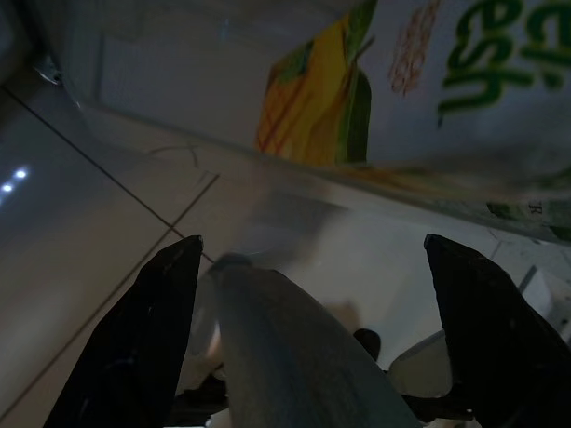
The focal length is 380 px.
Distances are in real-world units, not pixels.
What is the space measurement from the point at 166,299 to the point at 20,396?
557 mm

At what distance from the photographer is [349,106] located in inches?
5.57

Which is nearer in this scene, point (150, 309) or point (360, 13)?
point (150, 309)

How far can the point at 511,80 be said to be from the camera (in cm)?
8.4

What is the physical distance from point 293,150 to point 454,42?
0.099 metres

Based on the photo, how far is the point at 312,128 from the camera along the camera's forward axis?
171 mm

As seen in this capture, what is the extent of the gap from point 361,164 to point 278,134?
0.306ft

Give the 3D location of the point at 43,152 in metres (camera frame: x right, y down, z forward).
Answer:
(-0.310, -0.079, 0.496)

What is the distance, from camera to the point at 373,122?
0.125 m

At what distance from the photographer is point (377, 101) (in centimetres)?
12.5

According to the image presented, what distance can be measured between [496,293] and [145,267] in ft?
0.253

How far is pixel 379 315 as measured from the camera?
0.727m

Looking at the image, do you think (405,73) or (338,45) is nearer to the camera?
(405,73)

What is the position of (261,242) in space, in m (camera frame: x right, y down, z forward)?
(-0.039, 0.046, 0.623)

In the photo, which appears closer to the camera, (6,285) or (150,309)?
(150,309)

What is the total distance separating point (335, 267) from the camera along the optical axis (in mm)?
680

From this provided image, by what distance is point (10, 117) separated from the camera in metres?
0.480

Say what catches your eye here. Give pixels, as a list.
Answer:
- carton (429, 92)
